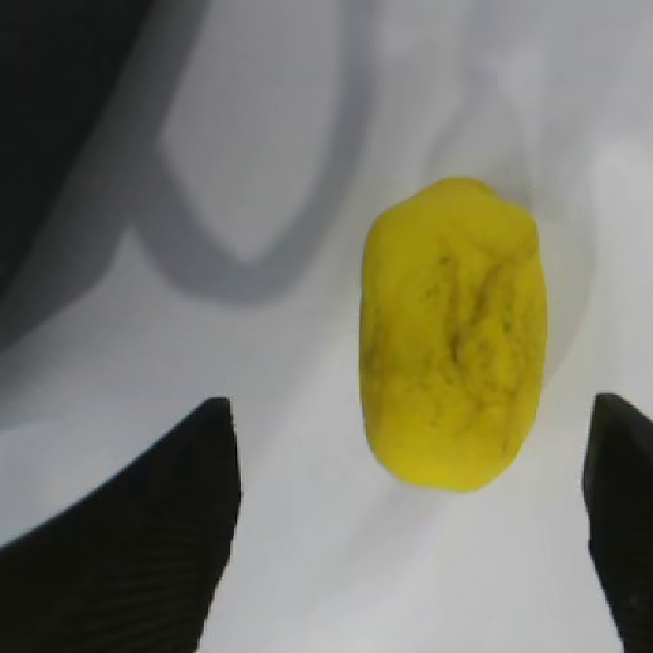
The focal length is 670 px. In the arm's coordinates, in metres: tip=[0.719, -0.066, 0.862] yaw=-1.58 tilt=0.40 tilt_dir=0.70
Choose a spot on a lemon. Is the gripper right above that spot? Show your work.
Lemon: pixel (452, 333)
Going straight down, the gripper lands at: (427, 414)
Gap right in the picture ≈ 0.005 m
Gap up in the picture ≈ 0.017 m
Picture right, in the arm's axes = (cos(yaw), sin(yaw)) = (cos(-1.58), sin(-1.58)) = (-0.009, -1.000)
Picture up, in the arm's axes = (-sin(yaw), cos(yaw)) = (1.000, -0.009)
Move = gap right × picture right + gap up × picture up = 0.005 × (-0.009, -1.000) + 0.017 × (1.000, -0.009) = (0.017, -0.005) m
Goal = tip + move = (0.719, -0.066) + (0.017, -0.005) = (0.736, -0.071) m
Distance to move = √(0.017² + (-0.005)²) = 0.018 m
Lined up (within 0.02 m)? 0.018 < 0.02, so yes
